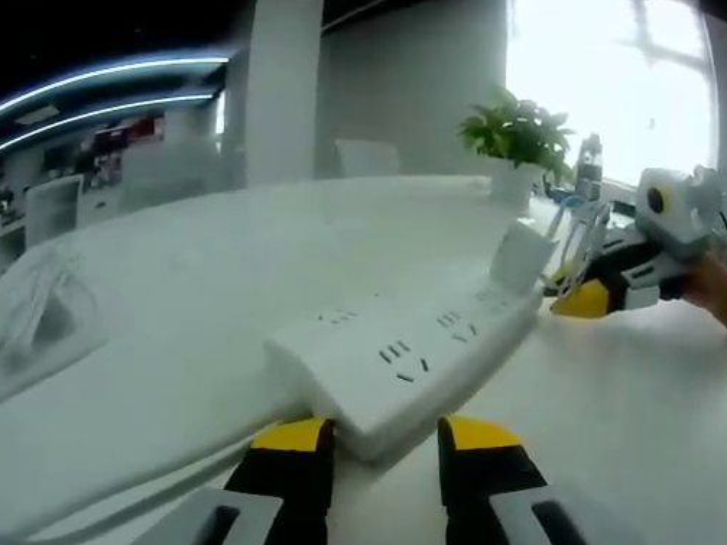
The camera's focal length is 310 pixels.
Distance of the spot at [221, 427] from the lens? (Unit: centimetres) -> 11.8 centimetres
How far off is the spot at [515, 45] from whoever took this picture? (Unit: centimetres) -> 166.0 centimetres
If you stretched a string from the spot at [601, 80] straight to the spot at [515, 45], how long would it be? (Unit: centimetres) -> 72.9 centimetres
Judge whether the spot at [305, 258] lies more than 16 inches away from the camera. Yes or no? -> No
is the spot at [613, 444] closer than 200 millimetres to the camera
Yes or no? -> Yes
